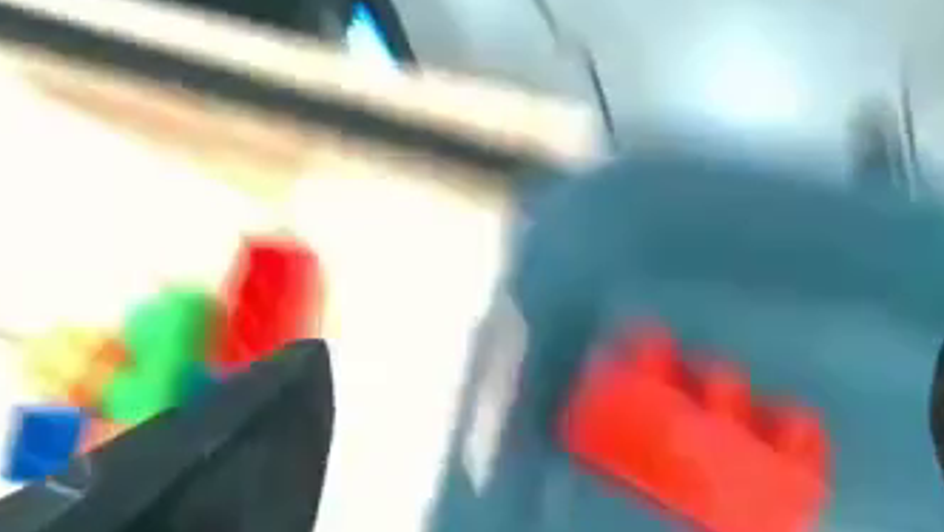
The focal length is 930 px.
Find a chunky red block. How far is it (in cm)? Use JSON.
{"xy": [712, 450], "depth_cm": 33.7}
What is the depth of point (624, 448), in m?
0.338
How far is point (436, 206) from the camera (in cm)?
43.5
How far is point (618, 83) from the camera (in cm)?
140.0
